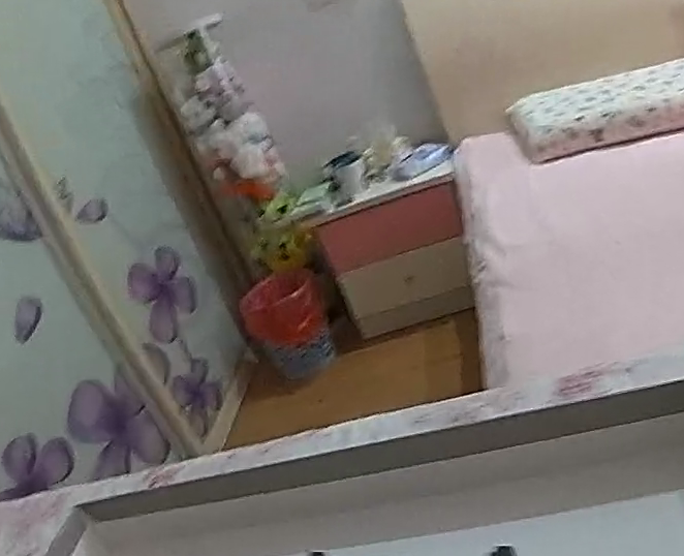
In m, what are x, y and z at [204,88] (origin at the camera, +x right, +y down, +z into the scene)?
(-0.450, -0.626, 1.985)

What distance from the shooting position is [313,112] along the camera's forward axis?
2.18 m

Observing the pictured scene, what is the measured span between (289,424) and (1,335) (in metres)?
0.90

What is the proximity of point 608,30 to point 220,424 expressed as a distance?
5.783ft

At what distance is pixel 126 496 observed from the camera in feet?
1.03

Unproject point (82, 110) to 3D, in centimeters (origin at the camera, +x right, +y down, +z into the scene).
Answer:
(-76.5, -52.1, 174.0)

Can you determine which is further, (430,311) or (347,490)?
(430,311)

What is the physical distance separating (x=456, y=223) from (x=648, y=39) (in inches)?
35.70

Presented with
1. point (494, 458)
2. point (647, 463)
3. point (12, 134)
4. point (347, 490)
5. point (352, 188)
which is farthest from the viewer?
point (352, 188)

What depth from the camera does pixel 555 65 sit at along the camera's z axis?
1.92m

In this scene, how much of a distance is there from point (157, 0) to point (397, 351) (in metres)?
1.51

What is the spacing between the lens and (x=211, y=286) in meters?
2.17

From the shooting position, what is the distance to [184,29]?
2120 mm

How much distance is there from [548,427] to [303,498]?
116 mm

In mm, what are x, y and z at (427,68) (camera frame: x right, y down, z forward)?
(260, -693, 2002)

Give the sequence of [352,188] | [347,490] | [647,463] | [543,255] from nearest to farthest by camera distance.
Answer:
[647,463] → [347,490] → [543,255] → [352,188]

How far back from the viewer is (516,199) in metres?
1.46

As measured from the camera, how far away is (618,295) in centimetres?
94.5

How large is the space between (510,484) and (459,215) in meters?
1.67

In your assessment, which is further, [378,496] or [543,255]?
[543,255]

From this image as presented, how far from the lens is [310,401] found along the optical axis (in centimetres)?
190.7

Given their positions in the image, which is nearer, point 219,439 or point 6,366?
point 6,366

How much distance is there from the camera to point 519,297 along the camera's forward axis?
105.7cm
